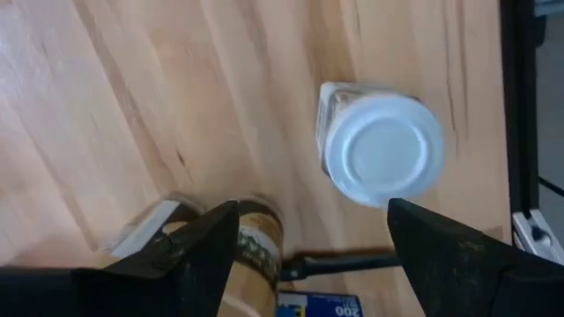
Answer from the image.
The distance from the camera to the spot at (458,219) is 9.2 in.
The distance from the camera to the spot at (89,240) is 10.3 in.
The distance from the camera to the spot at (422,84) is 8.0 in.
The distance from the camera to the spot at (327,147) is 4.5 in.
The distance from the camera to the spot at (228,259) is 3.7 in.
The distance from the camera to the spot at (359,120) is 4.3 in.
